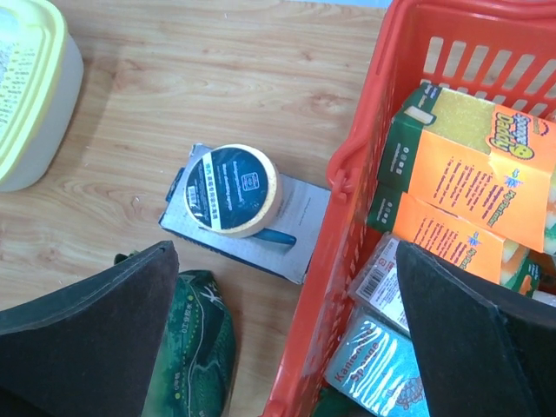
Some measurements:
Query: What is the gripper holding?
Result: Nothing between its fingers.
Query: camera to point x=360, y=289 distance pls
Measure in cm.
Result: 33.4 centimetres
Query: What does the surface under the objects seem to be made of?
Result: It seems to be made of wood or a wood-look material.
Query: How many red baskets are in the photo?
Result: There is one red basket.
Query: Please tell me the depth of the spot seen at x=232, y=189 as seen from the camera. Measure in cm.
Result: 41.4 centimetres
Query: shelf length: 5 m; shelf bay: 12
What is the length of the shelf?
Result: The shelf is 5 m long.
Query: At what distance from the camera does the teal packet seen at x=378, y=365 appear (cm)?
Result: 32.1 centimetres
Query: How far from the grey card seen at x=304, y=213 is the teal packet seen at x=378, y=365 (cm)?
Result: 18.2 centimetres
